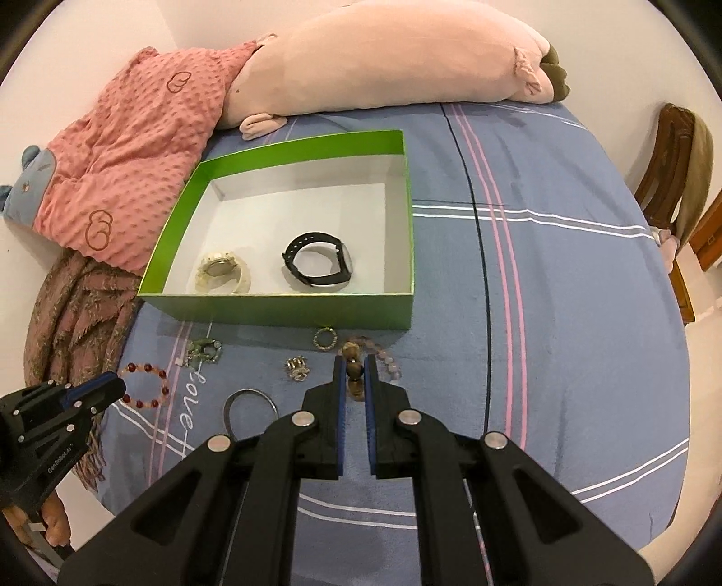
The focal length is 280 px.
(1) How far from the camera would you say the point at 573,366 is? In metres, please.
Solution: around 0.204 m
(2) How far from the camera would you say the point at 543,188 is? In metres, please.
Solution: around 0.299 m
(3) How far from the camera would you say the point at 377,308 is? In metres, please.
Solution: around 0.209 m
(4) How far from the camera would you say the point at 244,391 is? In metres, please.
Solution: around 0.246 m
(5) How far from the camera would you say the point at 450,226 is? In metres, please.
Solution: around 0.293 m
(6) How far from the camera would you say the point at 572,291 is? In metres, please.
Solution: around 0.235 m
